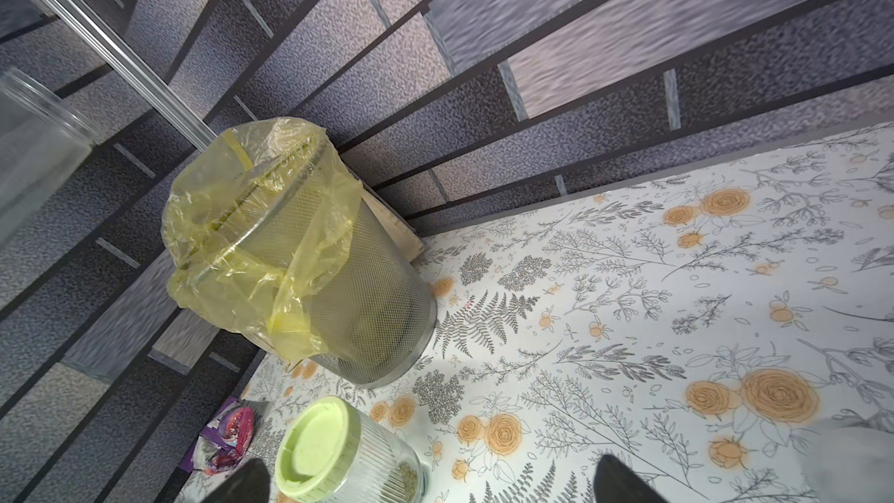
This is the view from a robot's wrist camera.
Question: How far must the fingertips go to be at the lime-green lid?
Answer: 0.229 metres

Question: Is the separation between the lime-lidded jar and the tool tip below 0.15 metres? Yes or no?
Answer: No

